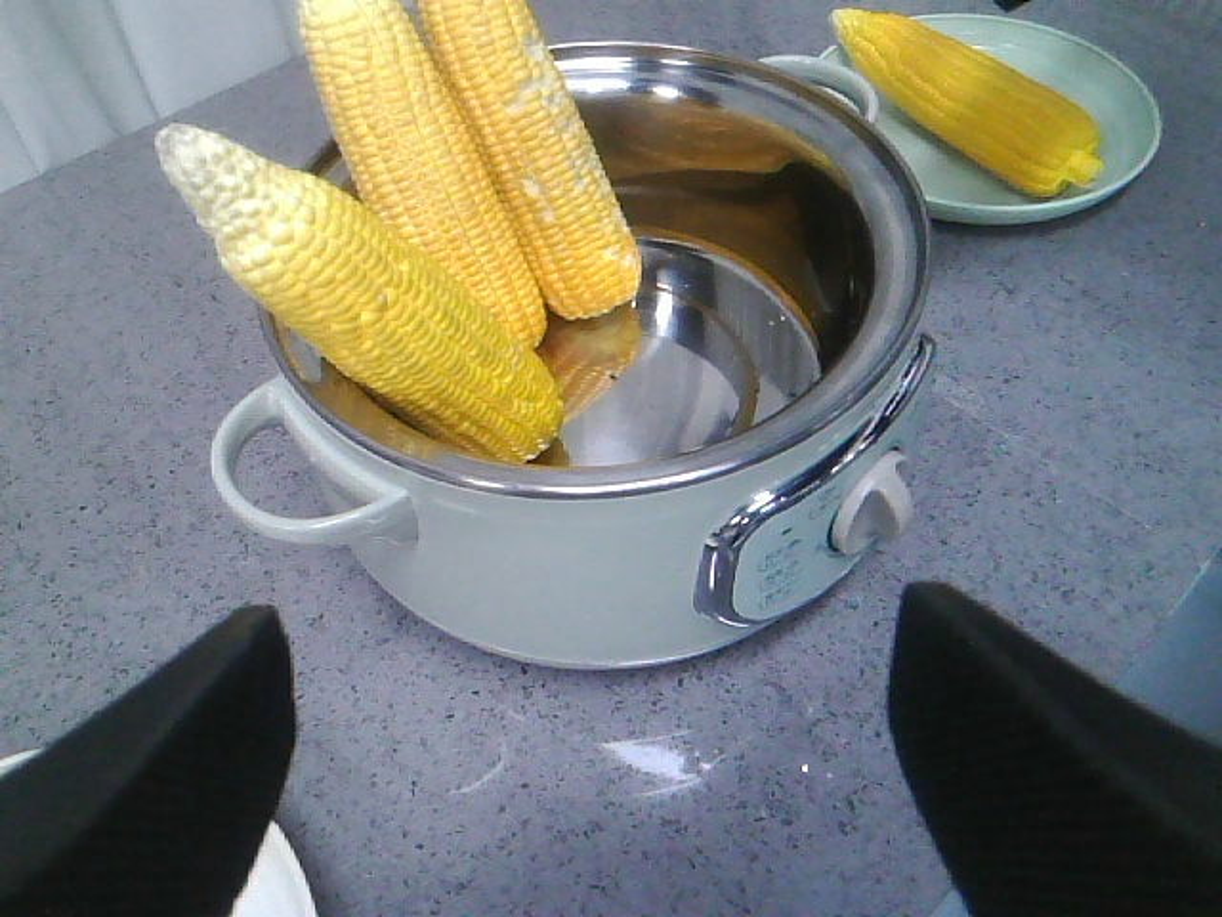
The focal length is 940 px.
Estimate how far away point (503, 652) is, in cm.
34.4
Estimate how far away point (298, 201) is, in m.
0.260
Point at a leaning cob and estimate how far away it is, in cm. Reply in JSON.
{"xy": [365, 295], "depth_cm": 27.7}
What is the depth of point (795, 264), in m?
0.407
